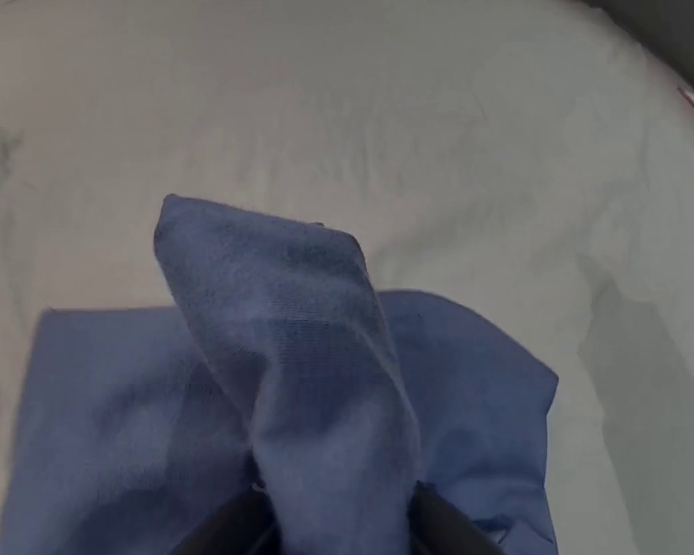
[request] am i right that the surface at (x=231, y=76) is further from camera than the surface at (x=238, y=162)
Answer in JSON.
[reply] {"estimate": true}
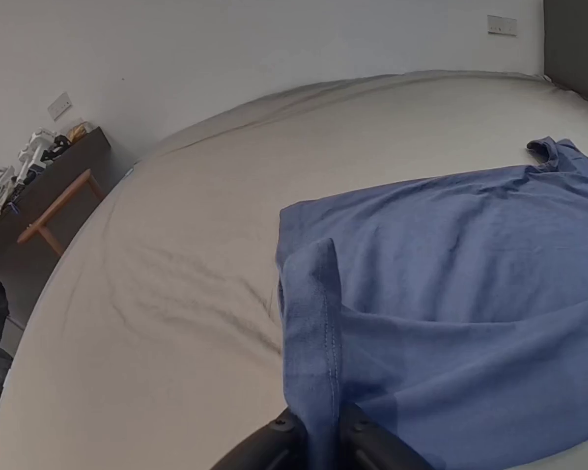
[request] am i right that the surface at (x=388, y=119) is further from camera than the surface at (x=214, y=93)
Answer in JSON.
[reply] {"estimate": false}
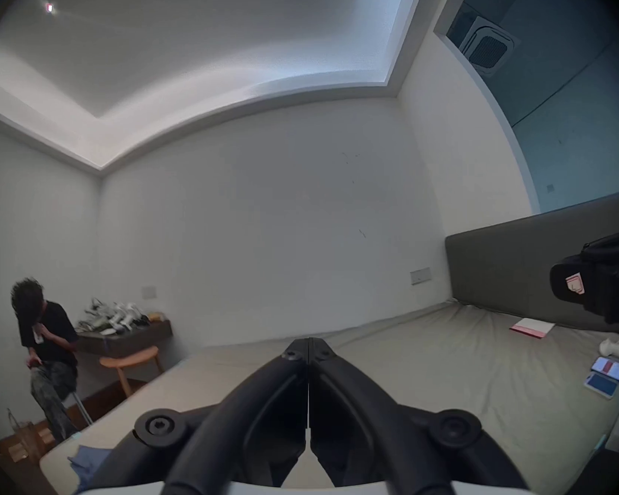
[request] am i right that the surface at (x=185, y=92) is further from camera than the surface at (x=462, y=322)
Answer in JSON.
[reply] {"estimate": true}
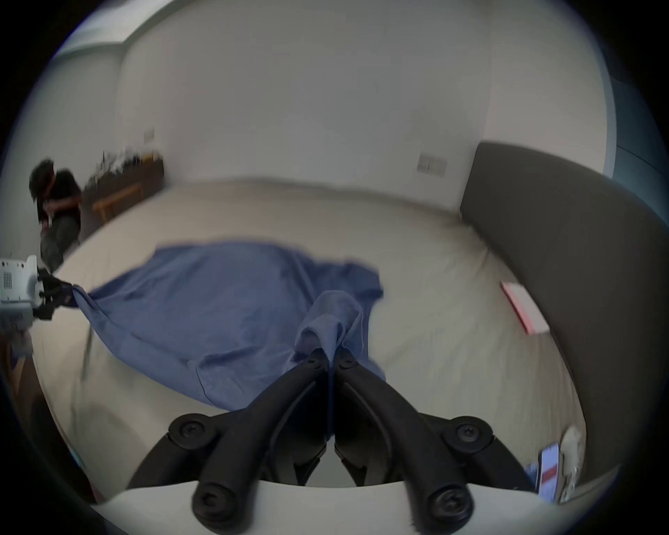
[request] am i right that the surface at (x=340, y=226) is further from camera than the surface at (x=477, y=193)
Answer in JSON.
[reply] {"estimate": false}
